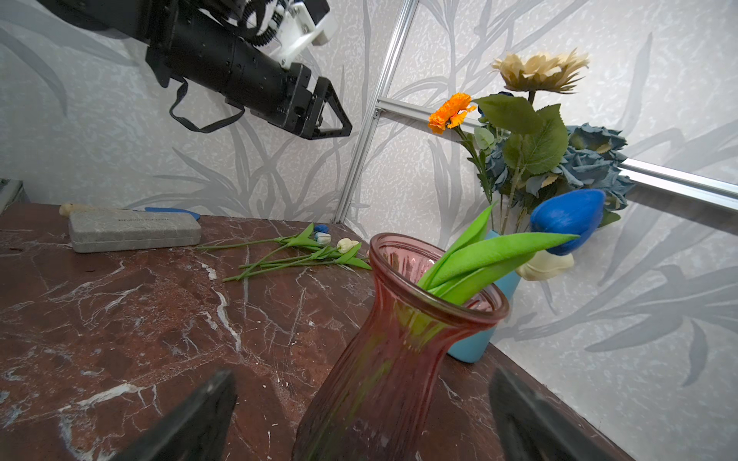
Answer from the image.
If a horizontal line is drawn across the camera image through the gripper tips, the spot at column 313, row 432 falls below it.
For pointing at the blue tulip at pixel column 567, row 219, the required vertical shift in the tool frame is up.
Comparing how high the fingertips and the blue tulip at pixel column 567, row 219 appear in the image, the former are lower.
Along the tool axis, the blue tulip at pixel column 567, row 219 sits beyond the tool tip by 8.5 cm.
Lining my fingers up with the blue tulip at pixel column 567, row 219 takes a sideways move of 13.3 cm to the right.
